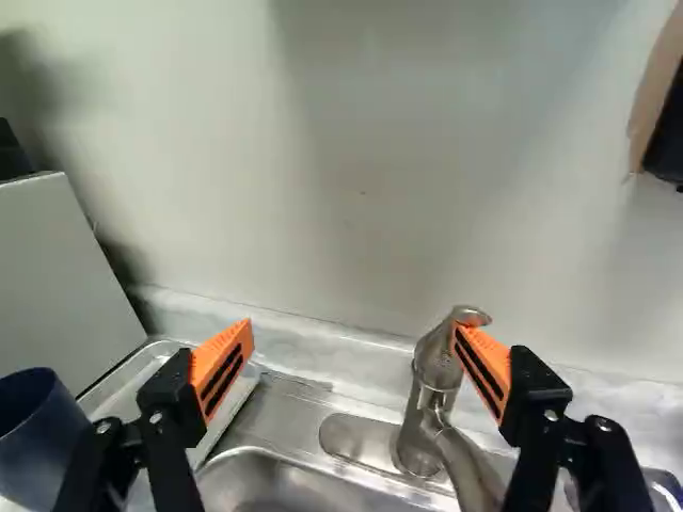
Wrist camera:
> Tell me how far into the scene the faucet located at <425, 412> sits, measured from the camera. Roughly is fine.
10 in
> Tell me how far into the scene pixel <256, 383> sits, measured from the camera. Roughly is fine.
15 in
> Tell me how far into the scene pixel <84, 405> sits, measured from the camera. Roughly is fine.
14 in
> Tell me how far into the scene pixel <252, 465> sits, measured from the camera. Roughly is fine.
13 in
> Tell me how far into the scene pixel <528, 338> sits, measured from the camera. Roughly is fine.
12 in
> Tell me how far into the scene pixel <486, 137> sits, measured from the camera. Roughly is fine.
9 in
